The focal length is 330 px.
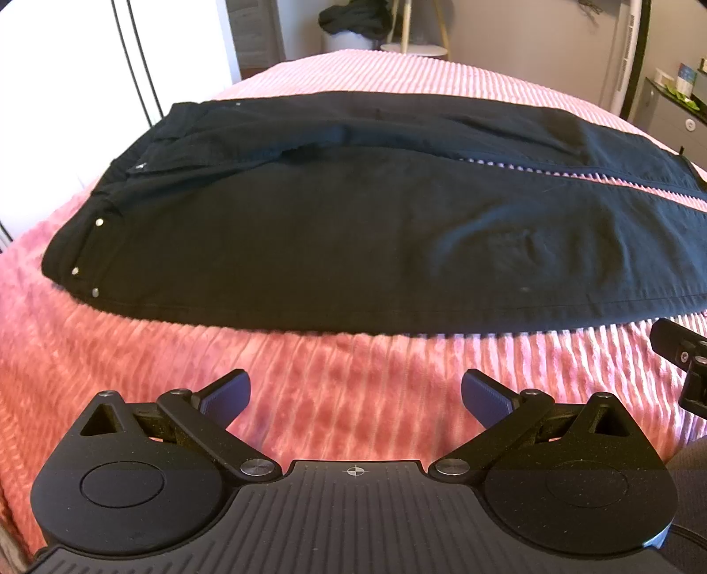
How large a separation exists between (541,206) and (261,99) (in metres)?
0.412

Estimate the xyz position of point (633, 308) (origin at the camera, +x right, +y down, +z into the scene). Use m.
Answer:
(0.231, 0.006, 0.202)

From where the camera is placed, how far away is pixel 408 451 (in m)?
0.159

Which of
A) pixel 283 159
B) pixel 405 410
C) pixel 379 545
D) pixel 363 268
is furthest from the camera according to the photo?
pixel 283 159

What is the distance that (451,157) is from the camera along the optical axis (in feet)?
1.043

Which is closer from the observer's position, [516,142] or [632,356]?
[632,356]

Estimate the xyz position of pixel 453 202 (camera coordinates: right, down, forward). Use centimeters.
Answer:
(8.7, -8.5, 27.0)

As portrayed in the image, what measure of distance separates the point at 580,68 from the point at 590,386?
201.3cm

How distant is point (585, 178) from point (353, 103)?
1.023 feet

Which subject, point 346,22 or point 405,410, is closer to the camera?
point 405,410

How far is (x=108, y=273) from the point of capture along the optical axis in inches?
9.70

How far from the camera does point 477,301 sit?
0.212m

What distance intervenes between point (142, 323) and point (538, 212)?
34.6 cm

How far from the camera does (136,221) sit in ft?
0.910

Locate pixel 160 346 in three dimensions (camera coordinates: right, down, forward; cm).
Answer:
(-13.1, 3.1, 20.1)

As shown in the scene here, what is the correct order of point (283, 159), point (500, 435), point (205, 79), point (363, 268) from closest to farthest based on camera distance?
point (500, 435)
point (363, 268)
point (283, 159)
point (205, 79)

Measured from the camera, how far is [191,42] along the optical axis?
1.120 meters

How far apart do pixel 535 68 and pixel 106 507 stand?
7.216 ft

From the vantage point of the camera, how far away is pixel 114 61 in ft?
2.746

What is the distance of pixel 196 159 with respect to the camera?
1.038ft

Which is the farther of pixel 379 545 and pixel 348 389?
pixel 348 389

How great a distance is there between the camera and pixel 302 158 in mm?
315

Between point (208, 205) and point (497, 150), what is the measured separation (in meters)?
0.303
